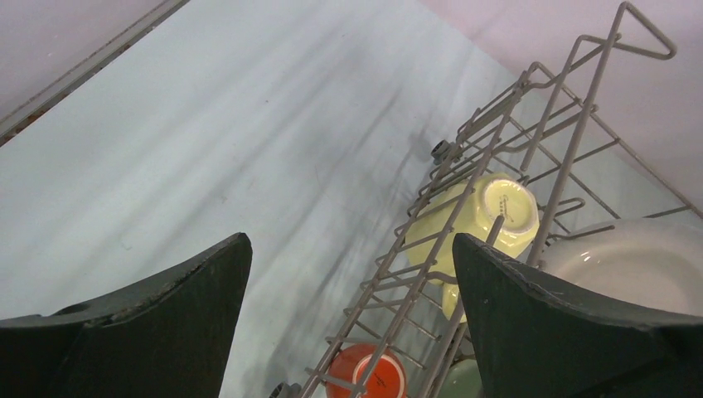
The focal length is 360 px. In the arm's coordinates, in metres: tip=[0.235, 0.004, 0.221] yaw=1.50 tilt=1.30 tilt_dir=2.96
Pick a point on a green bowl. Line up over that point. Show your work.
Green bowl: pixel (462, 381)
Going straight down, the gripper lands at: (266, 300)
Error right in the image ≈ 0.197 m
Error up in the image ≈ -0.074 m
Image right, in the arm's axes = (cos(yaw), sin(yaw)) = (cos(1.50), sin(1.50)) = (0.071, 0.997)
Image up, in the arm's axes = (-sin(yaw), cos(yaw)) = (-0.997, 0.071)
Move = error right · image right + error up · image up = 0.197 · (0.071, 0.997) + (-0.074) · (-0.997, 0.071) = (0.088, 0.191) m
Goal = tip + move = (0.235, 0.004) + (0.088, 0.191) = (0.323, 0.195) m
Length of the move = √(0.088² + 0.191²) = 0.210 m
Already lined up (within 0.02 m)? 0.210 ≥ 0.02, so no
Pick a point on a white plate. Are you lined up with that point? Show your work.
White plate: pixel (636, 263)
Going straight down, the gripper lands at: (266, 300)
Error right in the image ≈ 0.339 m
Error up in the image ≈ 0.033 m
Image right, in the arm's axes = (cos(yaw), sin(yaw)) = (cos(1.50), sin(1.50)) = (0.071, 0.997)
Image up, in the arm's axes = (-sin(yaw), cos(yaw)) = (-0.997, 0.071)
Move = error right · image right + error up · image up = 0.339 · (0.071, 0.997) + 0.033 · (-0.997, 0.071) = (-0.009, 0.340) m
Goal = tip + move = (0.235, 0.004) + (-0.009, 0.340) = (0.226, 0.344) m
Length of the move = √((-0.009)² + 0.340²) = 0.340 m
Lined up (within 0.02 m)? 0.340 ≥ 0.02, so no
